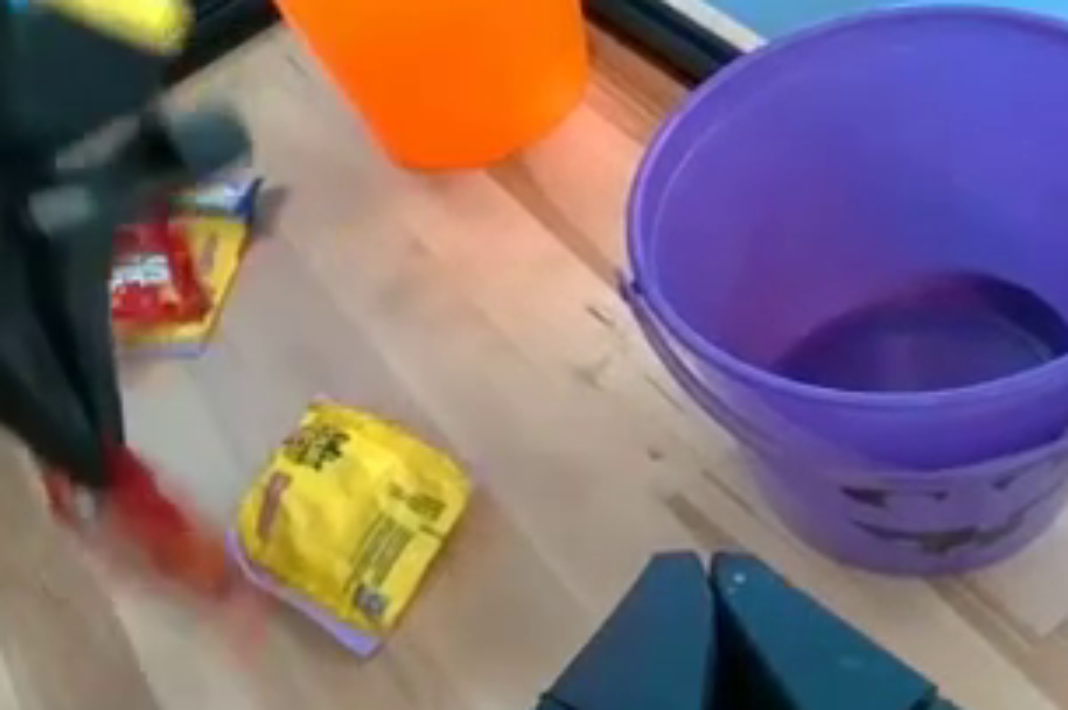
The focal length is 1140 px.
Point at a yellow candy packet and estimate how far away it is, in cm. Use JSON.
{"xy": [351, 508], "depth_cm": 39.5}
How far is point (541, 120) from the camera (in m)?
0.518
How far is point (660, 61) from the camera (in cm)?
53.2
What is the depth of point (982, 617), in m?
0.341
